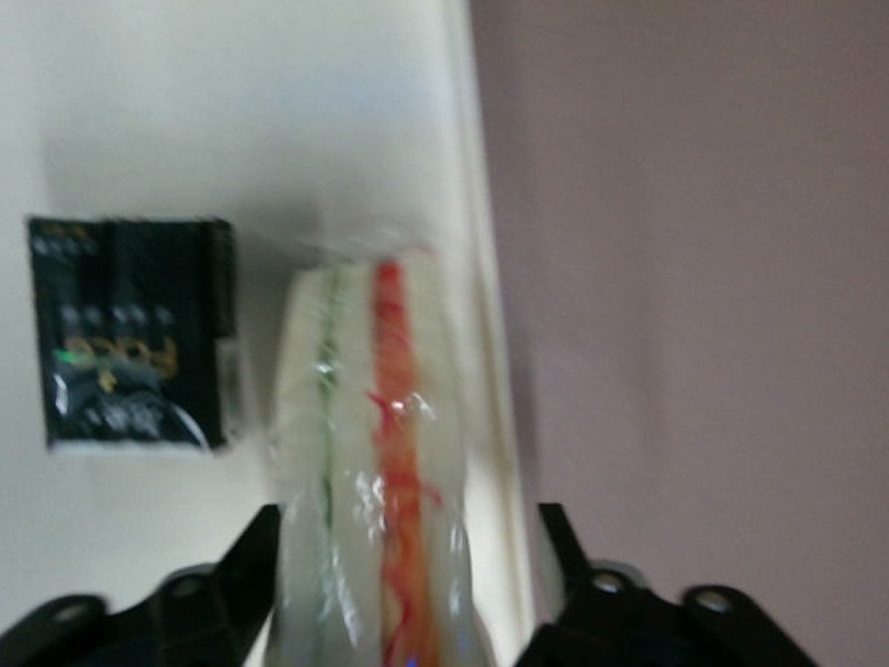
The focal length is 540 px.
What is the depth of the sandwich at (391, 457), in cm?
13.2
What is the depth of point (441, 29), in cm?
18.1
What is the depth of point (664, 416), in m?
0.20
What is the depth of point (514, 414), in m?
0.20
